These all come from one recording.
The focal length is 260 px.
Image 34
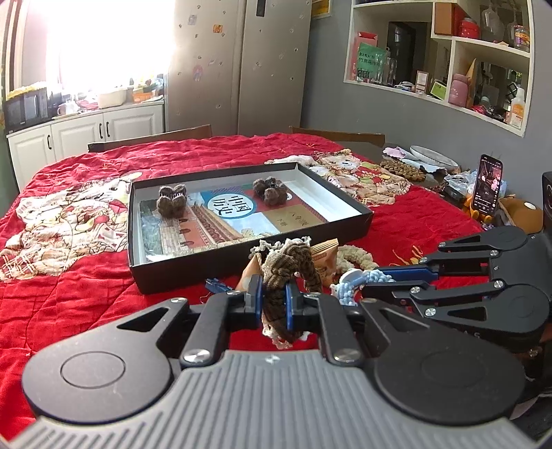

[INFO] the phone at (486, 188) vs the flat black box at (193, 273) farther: the phone
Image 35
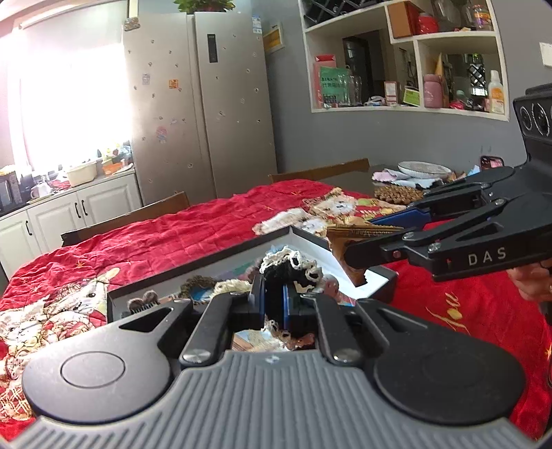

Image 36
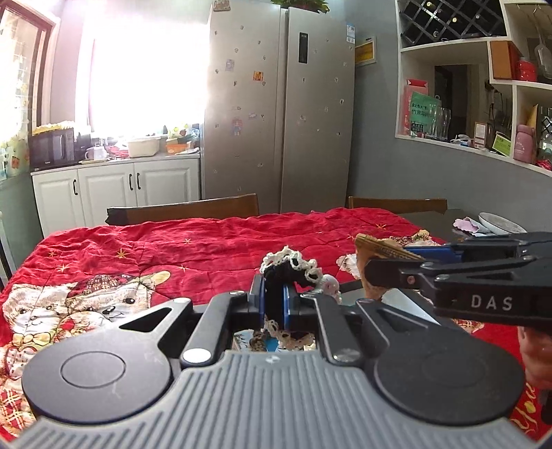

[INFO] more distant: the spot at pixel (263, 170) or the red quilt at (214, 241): the spot at pixel (263, 170)
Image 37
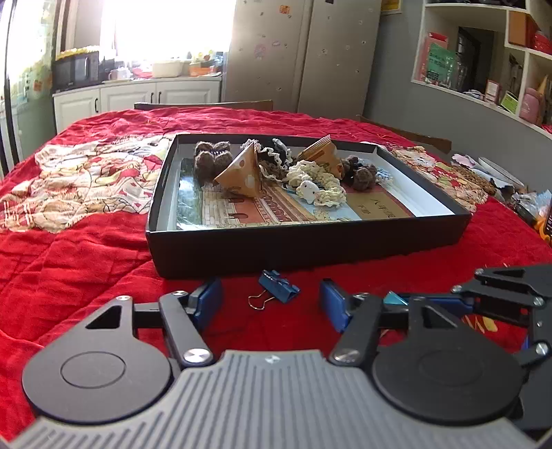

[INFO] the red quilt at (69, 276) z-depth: 15 cm
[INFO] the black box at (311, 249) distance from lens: 18 cm
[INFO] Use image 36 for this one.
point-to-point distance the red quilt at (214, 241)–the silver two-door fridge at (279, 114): 109 cm
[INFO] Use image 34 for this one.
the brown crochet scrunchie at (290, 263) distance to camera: 15 cm
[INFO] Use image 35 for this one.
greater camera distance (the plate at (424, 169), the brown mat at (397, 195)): the plate
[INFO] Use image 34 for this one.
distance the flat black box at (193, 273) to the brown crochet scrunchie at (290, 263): 14 cm
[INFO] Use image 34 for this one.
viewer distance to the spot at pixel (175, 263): 24 cm
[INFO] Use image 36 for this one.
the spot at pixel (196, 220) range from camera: 56 cm
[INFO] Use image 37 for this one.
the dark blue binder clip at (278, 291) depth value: 17 cm
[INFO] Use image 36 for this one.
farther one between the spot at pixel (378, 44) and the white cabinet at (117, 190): the white cabinet at (117, 190)
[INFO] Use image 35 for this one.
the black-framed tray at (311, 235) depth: 41 cm
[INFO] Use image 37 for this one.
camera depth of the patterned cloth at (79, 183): 26 cm
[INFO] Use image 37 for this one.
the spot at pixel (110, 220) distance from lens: 21 cm
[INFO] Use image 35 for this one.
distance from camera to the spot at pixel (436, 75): 74 cm
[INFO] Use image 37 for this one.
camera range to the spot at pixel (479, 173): 60 cm
